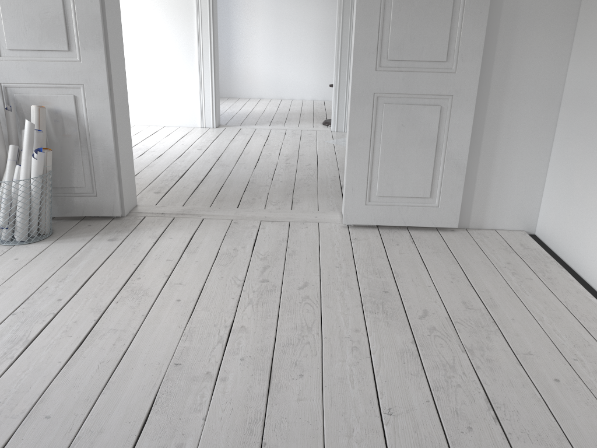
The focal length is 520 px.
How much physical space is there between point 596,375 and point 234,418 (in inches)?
48.3

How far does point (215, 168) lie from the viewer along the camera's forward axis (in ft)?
13.8

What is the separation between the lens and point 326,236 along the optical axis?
114 inches

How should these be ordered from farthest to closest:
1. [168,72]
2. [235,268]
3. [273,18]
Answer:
[273,18] > [168,72] > [235,268]

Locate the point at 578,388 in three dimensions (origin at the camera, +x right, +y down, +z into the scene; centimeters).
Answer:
(91, 54, 169)

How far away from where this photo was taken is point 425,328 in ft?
6.58

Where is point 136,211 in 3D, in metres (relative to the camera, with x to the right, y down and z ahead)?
(-1.00, -0.07, 3.17)

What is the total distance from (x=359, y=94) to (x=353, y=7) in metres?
3.14

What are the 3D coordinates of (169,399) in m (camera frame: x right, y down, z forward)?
(-0.40, 0.54, 1.59)

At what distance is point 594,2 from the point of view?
2500 mm

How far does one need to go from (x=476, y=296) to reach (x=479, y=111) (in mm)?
1101

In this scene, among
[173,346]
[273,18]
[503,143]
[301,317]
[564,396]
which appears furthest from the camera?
[273,18]

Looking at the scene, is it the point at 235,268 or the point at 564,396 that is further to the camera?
the point at 235,268

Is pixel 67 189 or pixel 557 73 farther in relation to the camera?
pixel 67 189

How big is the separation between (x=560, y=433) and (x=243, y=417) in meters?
0.92

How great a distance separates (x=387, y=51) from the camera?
2.68 m

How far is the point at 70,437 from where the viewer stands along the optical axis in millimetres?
1434

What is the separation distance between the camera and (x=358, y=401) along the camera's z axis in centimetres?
160

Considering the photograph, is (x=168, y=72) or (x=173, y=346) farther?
(x=168, y=72)

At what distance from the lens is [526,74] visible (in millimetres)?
2751

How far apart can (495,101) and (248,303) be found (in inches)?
68.6

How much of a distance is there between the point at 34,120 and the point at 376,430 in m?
2.31

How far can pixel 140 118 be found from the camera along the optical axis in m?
5.93
